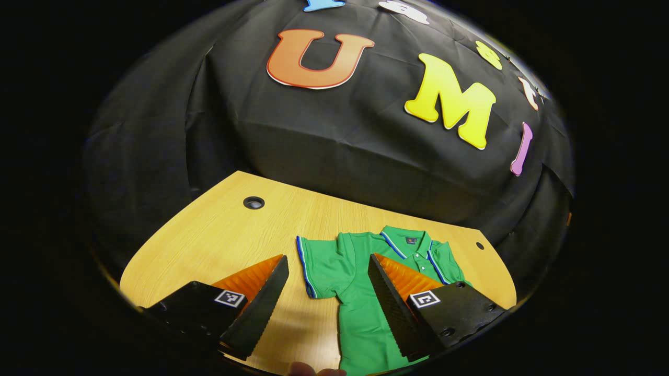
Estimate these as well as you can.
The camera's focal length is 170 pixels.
Between the spot at (258, 148) and the spot at (348, 304), the one that comes first in depth is the spot at (348, 304).
The camera sees the spot at (360, 152) at a depth of 447 mm.
The z-distance from the camera to the spot at (304, 76) is 352 mm.
In this image, the depth of the spot at (339, 188) is roughly 508 mm.
Of the spot at (448, 247) and the spot at (447, 179), the lower depth value goes to the spot at (448, 247).
The spot at (258, 148) lies at a distance from the spot at (339, 188) of about 284 mm.
